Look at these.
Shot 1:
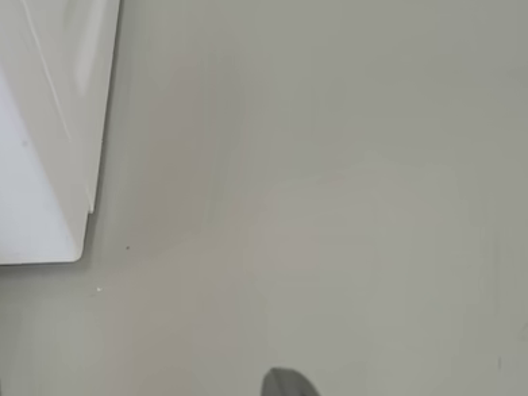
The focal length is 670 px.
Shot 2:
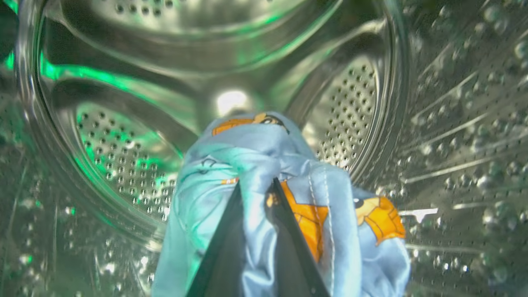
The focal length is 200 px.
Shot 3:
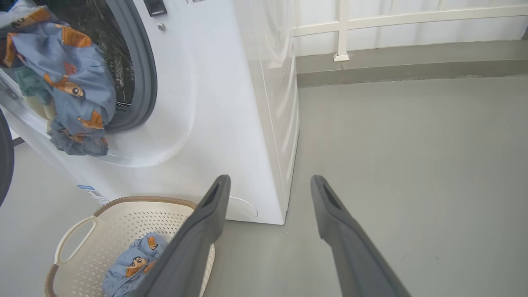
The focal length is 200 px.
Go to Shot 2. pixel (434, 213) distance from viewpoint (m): 0.231
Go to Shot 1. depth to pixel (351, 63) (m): 0.493
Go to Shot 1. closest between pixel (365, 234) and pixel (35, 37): pixel (35, 37)
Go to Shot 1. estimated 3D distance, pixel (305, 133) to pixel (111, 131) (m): 0.132
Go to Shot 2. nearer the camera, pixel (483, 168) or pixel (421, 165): pixel (483, 168)
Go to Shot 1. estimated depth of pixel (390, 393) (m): 0.356
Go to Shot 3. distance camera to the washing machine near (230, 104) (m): 0.262
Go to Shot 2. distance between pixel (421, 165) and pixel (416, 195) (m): 0.041
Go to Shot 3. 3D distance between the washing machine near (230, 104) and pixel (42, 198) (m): 0.948
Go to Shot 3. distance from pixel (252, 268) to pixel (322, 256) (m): 0.148
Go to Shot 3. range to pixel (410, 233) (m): 0.411
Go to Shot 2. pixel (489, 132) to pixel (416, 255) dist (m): 0.154
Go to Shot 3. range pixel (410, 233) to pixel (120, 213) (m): 0.653
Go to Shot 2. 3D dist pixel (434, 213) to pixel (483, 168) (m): 0.071
